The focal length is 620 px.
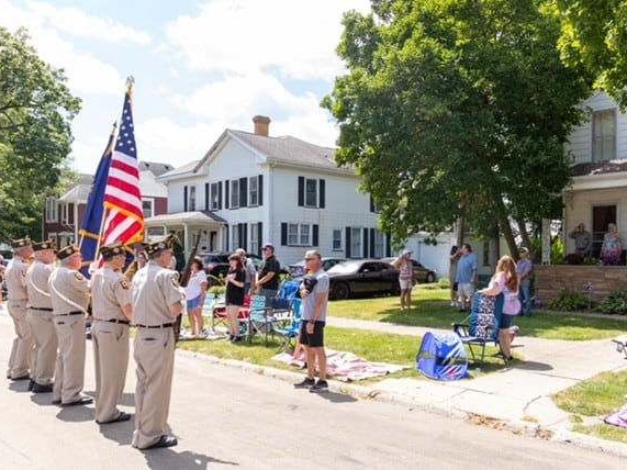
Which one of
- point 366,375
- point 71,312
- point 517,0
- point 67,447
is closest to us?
point 67,447

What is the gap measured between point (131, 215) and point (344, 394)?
412cm

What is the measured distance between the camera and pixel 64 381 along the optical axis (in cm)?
784

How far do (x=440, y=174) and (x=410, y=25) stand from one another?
15.7 ft

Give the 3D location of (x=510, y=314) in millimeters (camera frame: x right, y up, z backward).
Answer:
(3225, -1306, -10109)

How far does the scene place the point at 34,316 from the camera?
28.2ft

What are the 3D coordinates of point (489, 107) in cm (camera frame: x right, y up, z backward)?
(542, 394, -1901)

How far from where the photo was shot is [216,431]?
22.6ft

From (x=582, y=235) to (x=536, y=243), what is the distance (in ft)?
21.3

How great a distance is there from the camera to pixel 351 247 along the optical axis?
36.9 m

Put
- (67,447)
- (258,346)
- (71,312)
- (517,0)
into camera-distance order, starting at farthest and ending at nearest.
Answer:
1. (517,0)
2. (258,346)
3. (71,312)
4. (67,447)

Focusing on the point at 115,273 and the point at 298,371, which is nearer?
the point at 115,273

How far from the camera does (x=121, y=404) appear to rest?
812 centimetres

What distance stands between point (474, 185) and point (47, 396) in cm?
1310

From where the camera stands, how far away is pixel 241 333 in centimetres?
1347

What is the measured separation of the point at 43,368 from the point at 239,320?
497 cm

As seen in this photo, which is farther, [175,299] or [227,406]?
[227,406]

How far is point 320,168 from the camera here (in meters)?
34.7

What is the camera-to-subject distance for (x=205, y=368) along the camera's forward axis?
432 inches

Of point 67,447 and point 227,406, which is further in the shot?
point 227,406

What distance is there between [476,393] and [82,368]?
5236 millimetres

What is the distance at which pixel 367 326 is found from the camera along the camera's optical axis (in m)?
15.0

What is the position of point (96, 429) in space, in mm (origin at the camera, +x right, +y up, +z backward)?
(-2382, -2136, -6797)
